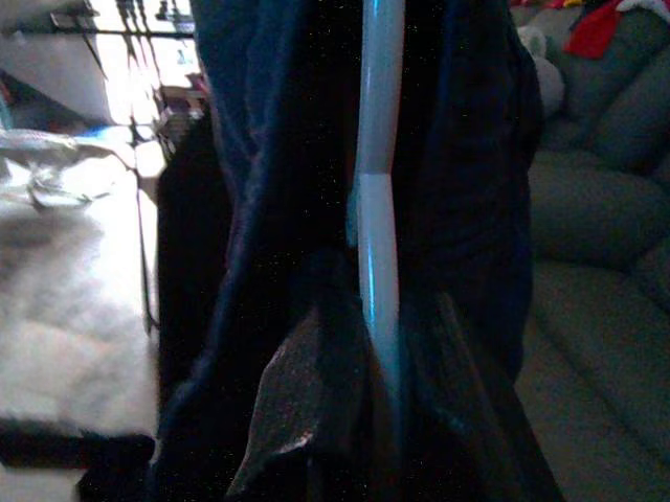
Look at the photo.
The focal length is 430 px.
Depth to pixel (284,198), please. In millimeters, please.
94 mm

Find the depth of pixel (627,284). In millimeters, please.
805 mm

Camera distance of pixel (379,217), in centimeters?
7.9 cm

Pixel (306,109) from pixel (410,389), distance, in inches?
2.4 in

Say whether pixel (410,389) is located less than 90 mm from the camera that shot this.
yes

